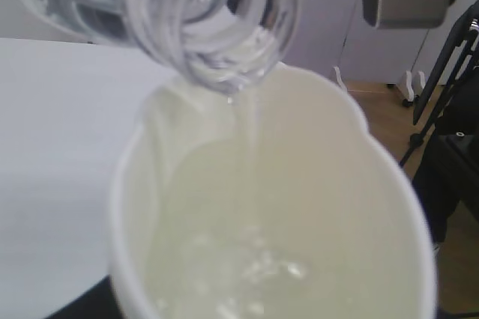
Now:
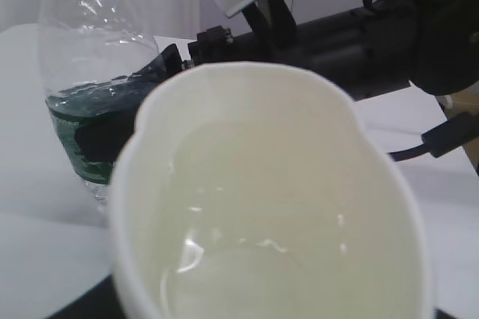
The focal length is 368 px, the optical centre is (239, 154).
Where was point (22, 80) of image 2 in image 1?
out of view
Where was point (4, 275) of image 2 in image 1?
out of view
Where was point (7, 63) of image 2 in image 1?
out of view
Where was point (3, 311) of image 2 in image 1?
out of view
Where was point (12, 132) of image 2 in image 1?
out of view
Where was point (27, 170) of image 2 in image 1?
out of view
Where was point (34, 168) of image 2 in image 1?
out of view
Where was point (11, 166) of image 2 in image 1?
out of view
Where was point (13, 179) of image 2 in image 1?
out of view
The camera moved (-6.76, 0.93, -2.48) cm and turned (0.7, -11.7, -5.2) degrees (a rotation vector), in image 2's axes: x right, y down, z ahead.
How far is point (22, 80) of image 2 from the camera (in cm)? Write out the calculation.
Same point in image 1: out of view, so can't triangulate
Depth ≈ 41.5 cm
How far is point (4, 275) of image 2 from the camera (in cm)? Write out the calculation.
Same point in image 1: out of view, so can't triangulate
Depth ≈ 22.5 cm
